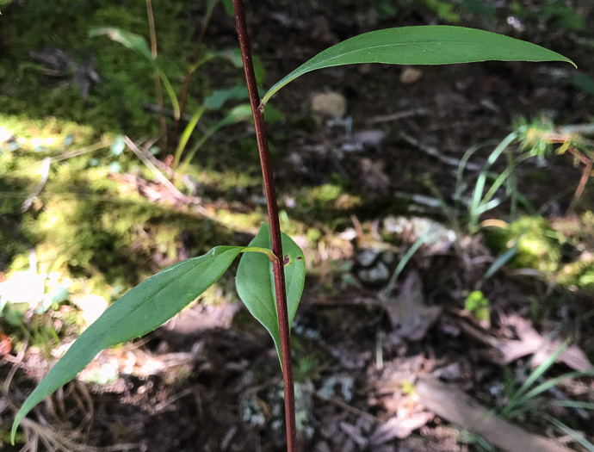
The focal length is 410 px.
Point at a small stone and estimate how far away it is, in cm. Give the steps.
Position in the image: (329, 104)
Endpoints: (312, 102), (346, 108)
Apparent size = sqrt((346 - 312)**2 + (108 - 102)**2) = 35 px
Physical size ~ 3.3 cm
Depth = focal length * physical size / apparent size = 410 * 3.3 / 35 = 38.7 cm
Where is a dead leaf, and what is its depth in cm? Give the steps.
Position in the image: (539, 346)
Endpoints: (502, 322), (593, 366)
Apparent size = sqrt((593 - 502)**2 + (366 - 322)**2) = 101 px
Physical size ~ 6.2 cm
Depth = focal length * physical size / apparent size = 410 * 6.2 / 101 = 25.2 cm
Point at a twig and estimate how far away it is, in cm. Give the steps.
Position in the image: (436, 152)
Endpoints: (399, 135), (477, 170)
Apparent size = sqrt((477 - 399)**2 + (170 - 135)**2) = 85 px
Physical size ~ 7.9 cm
Depth = focal length * physical size / apparent size = 410 * 7.9 / 85 = 38.1 cm
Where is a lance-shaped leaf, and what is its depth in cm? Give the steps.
Position in the image: (422, 51)
Endpoints: (269, 89), (572, 61)
Apparent size = sqrt((572 - 269)**2 + (89 - 61)**2) = 304 px
Physical size ~ 8.3 cm
Depth = focal length * physical size / apparent size = 410 * 8.3 / 304 = 11.2 cm
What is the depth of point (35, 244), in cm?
22.0
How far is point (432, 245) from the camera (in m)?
0.293
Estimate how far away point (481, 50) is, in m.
0.109
